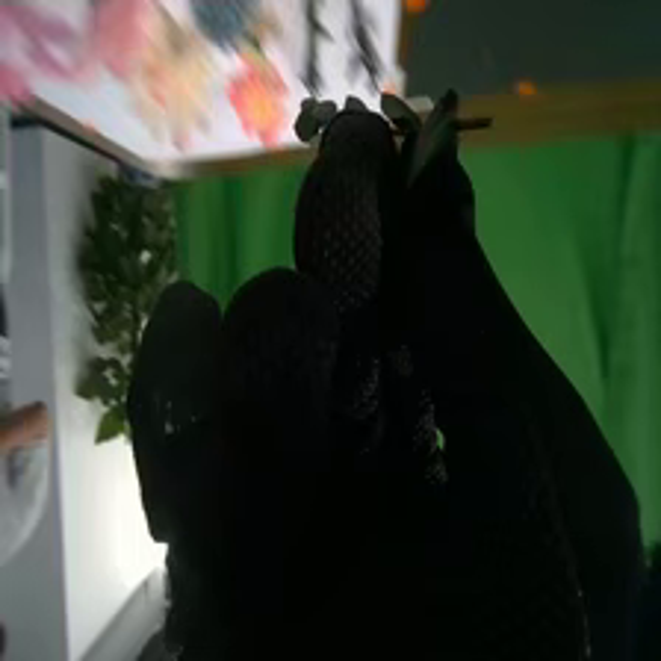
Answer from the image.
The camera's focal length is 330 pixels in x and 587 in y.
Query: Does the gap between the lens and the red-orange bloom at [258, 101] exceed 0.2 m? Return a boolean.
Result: True
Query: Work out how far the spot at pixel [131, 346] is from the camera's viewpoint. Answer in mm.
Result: Around 2816 mm.
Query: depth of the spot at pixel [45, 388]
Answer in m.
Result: Around 2.509 m.
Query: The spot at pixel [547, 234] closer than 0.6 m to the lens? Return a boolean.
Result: False
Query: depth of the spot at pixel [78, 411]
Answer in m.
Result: Around 2.710 m.
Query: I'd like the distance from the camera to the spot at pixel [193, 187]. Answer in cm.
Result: Around 137.7 cm.
